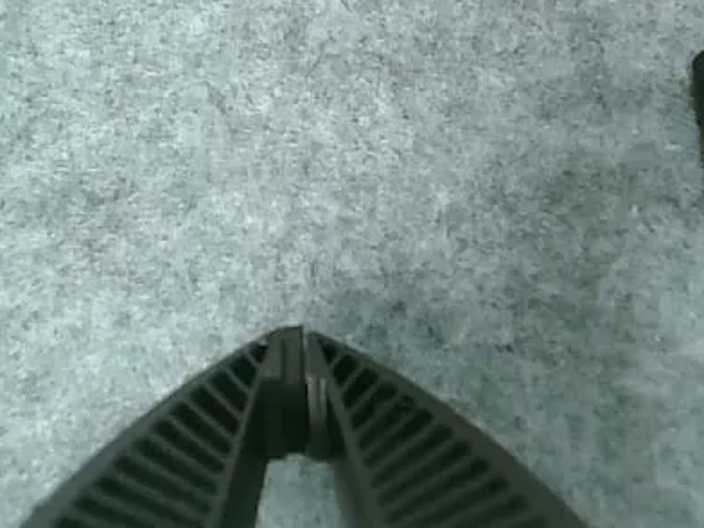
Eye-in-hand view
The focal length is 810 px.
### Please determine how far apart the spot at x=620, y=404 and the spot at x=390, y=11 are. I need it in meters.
Around 0.094 m.

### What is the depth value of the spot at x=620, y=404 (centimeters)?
Around 15.6 cm.

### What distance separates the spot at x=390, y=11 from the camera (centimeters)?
Around 17.4 cm.

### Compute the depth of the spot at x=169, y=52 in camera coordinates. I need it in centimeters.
Around 17.2 cm.

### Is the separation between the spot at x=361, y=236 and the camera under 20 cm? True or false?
True.

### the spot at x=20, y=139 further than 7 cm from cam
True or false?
True.

